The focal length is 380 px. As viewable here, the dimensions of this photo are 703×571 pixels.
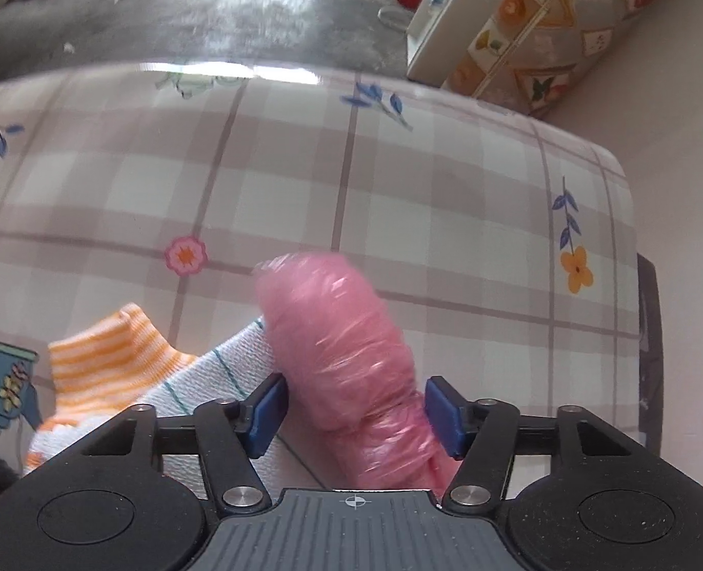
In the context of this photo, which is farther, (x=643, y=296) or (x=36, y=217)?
(x=643, y=296)

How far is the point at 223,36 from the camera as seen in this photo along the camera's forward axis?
793 mm

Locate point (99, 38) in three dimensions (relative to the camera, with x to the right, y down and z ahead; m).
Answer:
(-0.668, -0.656, 0.696)

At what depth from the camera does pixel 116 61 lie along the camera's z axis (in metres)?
0.69

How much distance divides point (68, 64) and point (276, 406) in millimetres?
1055

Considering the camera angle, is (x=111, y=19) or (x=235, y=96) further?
(x=111, y=19)

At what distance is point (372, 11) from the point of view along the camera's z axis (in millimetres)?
978

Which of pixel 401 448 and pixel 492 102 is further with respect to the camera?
pixel 492 102

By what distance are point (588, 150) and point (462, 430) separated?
0.31 meters

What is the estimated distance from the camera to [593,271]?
0.821 feet

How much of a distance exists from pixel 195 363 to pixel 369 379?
7.3cm

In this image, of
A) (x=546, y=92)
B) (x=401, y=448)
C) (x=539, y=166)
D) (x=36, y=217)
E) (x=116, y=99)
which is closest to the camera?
(x=401, y=448)

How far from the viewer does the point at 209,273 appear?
0.18m

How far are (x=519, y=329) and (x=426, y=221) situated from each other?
88 millimetres

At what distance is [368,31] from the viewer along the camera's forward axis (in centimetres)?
93.4

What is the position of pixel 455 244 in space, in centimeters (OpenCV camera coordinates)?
(6.2, -2.5, 22.5)

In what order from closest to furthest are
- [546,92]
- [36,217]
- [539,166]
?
[36,217], [539,166], [546,92]

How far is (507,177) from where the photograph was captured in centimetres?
24.8

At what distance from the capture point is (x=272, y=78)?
0.23 meters

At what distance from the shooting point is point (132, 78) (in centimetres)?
21.2

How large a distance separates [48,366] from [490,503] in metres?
0.20

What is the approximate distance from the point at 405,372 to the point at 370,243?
94mm

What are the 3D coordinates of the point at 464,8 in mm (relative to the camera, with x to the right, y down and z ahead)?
(240, -603, 651)
